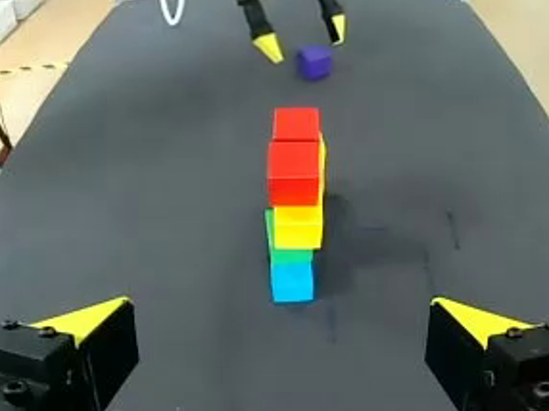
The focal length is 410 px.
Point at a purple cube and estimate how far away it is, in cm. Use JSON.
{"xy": [315, 56], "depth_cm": 48.6}
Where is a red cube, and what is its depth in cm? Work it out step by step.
Position in the image: (294, 162)
Edge pixels: (293, 140), (296, 205)
Size in the image = √((296 − 293)² + (205 − 140)²) = 65 px
Real size ≈ 4.0 cm
Distance = focal length × real size / size in the image = 410 × 4.0 / 65 = 25.2 cm
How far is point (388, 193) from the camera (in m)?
0.38
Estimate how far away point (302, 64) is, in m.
0.50
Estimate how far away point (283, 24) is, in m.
0.61
